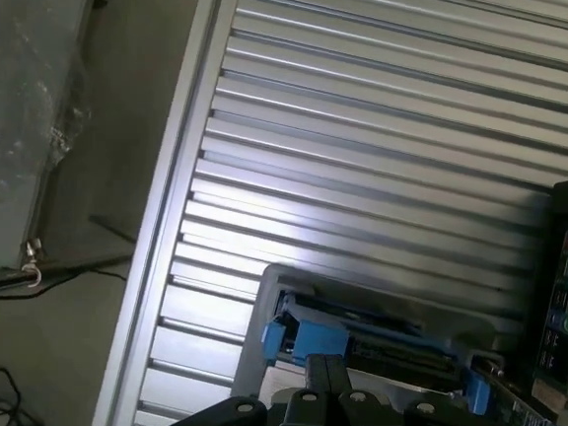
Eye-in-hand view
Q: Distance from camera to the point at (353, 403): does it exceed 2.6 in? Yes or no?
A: Yes.
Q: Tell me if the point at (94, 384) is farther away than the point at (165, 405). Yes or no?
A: Yes.
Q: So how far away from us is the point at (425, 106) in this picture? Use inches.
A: ~14 in.
